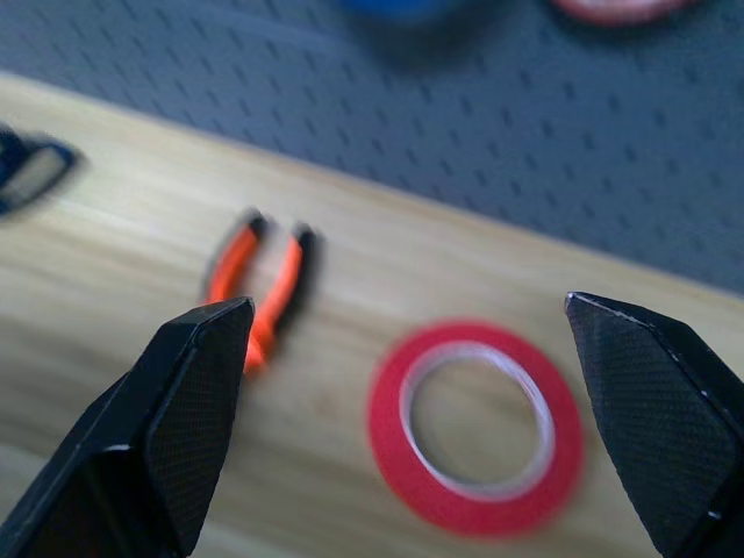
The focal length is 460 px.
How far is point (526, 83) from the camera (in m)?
0.26
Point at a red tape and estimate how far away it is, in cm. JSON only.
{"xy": [513, 506], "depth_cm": 23.0}
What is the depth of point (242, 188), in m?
0.33
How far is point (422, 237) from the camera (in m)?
0.32
